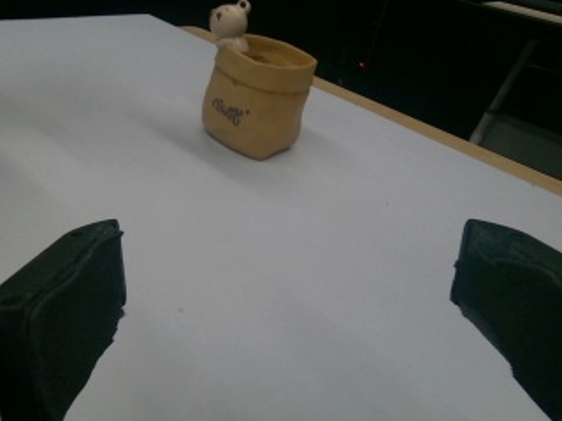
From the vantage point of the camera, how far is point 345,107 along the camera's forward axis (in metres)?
0.449

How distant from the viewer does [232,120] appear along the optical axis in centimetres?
29.7

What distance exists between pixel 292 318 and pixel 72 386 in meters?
0.136

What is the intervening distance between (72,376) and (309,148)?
30.2 cm

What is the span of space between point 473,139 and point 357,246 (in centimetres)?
152.3

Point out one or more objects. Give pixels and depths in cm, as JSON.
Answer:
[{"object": "cup", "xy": [257, 95], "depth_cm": 27.9}]

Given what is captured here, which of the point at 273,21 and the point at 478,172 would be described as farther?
the point at 273,21

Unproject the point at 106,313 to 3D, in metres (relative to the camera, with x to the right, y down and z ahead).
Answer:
(-0.037, 0.022, 0.079)

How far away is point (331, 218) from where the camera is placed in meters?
0.268

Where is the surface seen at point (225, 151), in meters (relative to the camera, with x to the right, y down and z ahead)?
(-0.046, -0.048, 0.312)

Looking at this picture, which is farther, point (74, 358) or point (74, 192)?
point (74, 192)

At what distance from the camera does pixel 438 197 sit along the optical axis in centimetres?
32.3

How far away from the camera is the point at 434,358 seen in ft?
0.631

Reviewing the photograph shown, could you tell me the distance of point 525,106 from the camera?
1.493 metres

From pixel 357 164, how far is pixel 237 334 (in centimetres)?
21.0

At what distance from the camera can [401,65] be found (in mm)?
1722

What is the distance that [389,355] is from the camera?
18.8 centimetres
